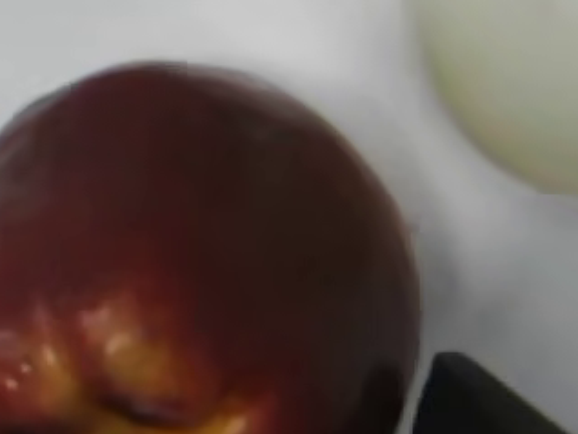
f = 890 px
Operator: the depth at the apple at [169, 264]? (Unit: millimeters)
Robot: 95 millimeters
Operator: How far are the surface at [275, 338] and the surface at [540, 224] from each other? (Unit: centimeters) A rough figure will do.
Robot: 6 centimeters
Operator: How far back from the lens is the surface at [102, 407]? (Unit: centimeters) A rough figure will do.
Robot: 9 centimeters
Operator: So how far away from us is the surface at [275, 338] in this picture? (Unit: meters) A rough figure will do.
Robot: 0.10 meters
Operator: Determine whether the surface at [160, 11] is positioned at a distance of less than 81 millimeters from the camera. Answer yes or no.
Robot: no
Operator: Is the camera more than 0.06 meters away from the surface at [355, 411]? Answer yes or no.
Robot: yes
